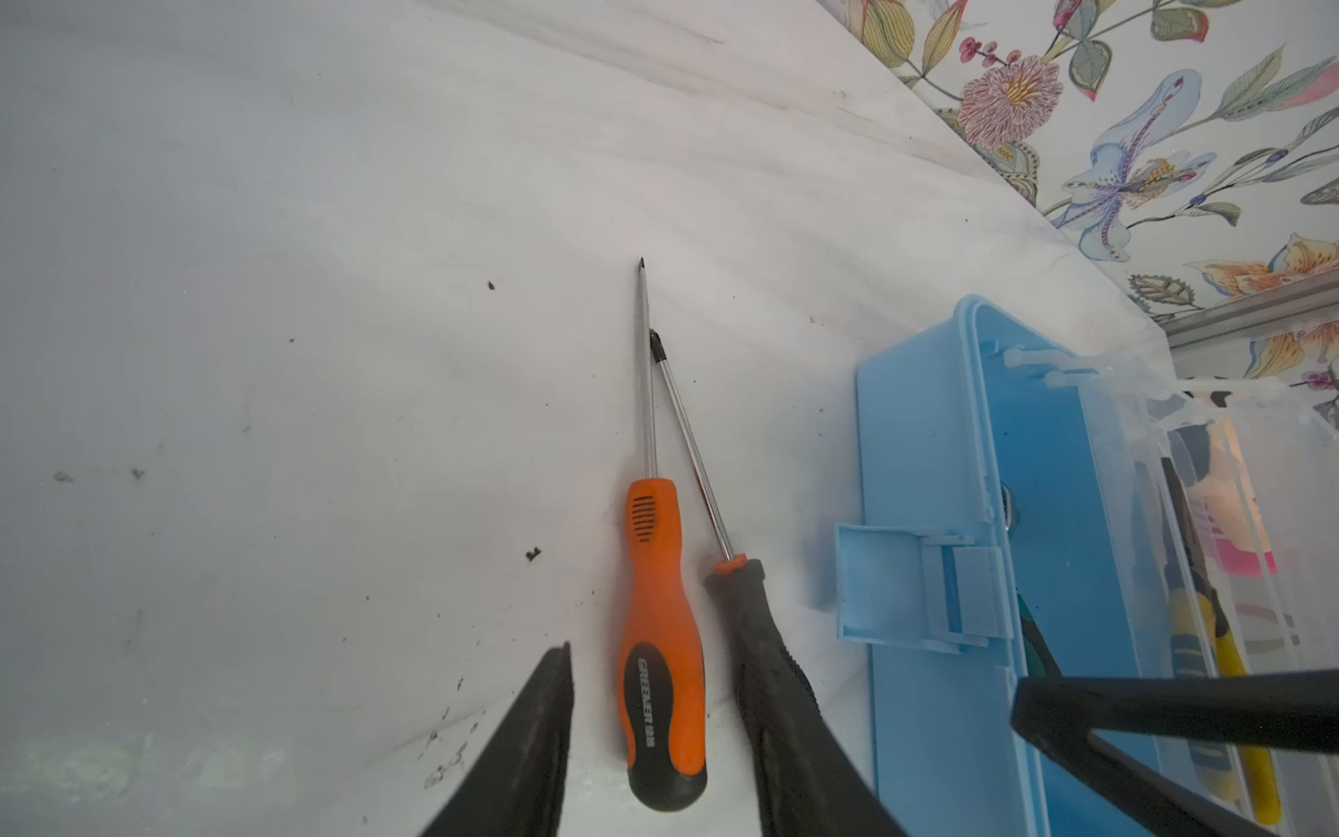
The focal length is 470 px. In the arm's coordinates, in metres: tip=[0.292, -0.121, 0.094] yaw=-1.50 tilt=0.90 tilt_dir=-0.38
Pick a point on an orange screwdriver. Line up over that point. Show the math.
Orange screwdriver: at (662, 681)
Going straight down, the gripper lands at: (540, 632)
Offset right in the image ~ 0.034 m
Offset up in the image ~ -0.013 m
Image right, in the arm's axes = (cos(yaw), sin(yaw)) = (cos(-1.50), sin(-1.50)) = (0.071, -0.997)
Image up, in the arm's axes = (-sin(yaw), cos(yaw)) = (0.997, 0.071)
Move = offset right * image right + offset up * image up = 0.034 * (0.071, -0.997) + (-0.013) * (0.997, 0.071) = (-0.011, -0.035) m
New position = tip + move = (0.292, -0.121) + (-0.011, -0.035) = (0.281, -0.156) m
Length of the move = sqrt((-0.011)**2 + (-0.035)**2) = 0.037 m
Lined up before moving (within 0.02 m)? 0.037 >= 0.02, so no
